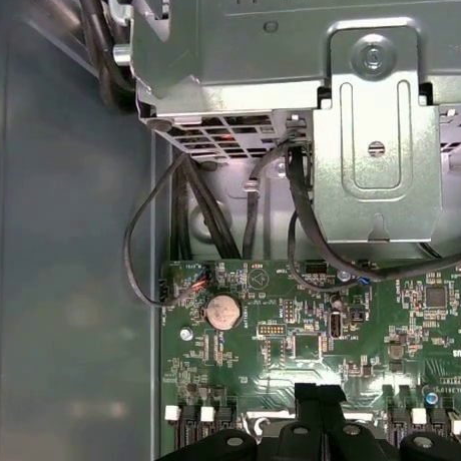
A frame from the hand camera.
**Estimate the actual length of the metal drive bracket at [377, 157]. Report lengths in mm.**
83 mm

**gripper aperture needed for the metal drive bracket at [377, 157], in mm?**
48 mm

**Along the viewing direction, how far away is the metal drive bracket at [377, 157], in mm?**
151 mm

